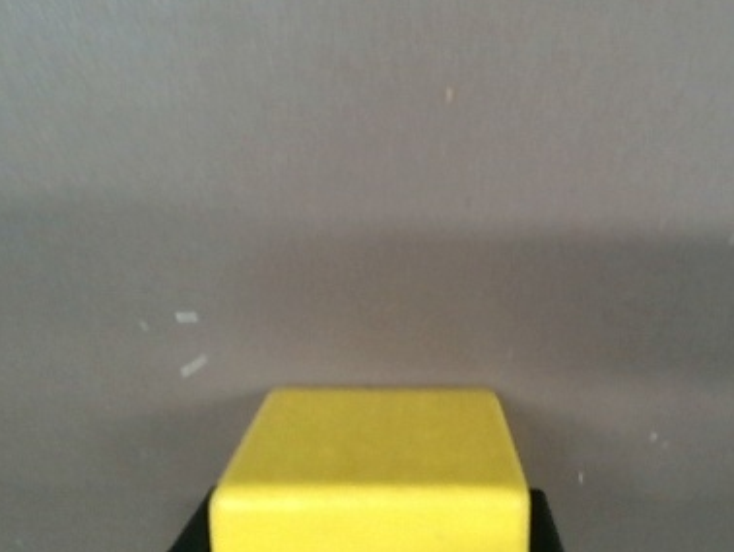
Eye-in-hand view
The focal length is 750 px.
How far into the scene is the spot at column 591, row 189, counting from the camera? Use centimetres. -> Approximately 15.2 centimetres.
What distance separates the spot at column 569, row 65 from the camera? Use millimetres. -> 148 millimetres, roughly.
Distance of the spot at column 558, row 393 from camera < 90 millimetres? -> no
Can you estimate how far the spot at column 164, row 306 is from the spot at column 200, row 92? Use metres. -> Roughly 0.045 metres in a straight line.
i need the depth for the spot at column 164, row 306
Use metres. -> The camera is 0.164 metres from the spot at column 164, row 306.
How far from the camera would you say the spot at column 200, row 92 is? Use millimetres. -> 155 millimetres or so.
